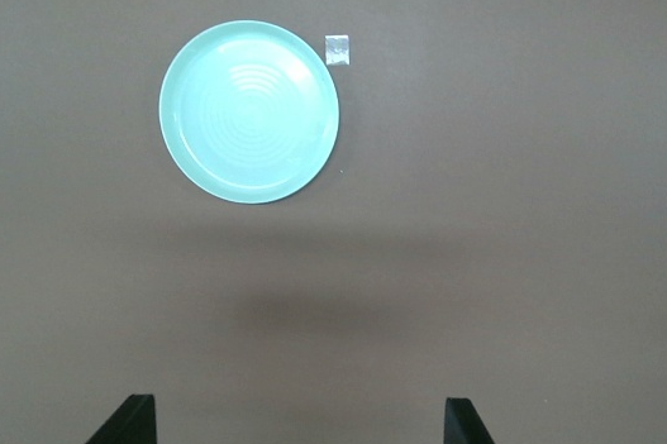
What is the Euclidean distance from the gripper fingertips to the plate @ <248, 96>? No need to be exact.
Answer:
The separation between the fingertips and the plate @ <248, 96> measures 41 centimeters.
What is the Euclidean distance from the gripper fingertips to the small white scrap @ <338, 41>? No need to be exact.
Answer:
The separation between the fingertips and the small white scrap @ <338, 41> measures 42 centimeters.
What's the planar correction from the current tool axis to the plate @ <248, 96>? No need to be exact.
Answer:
In the gripper's own frame, pointing the fingers straight at the plate @ <248, 96> calls for a shift of 8 centimeters to the left and 16 centimeters up.
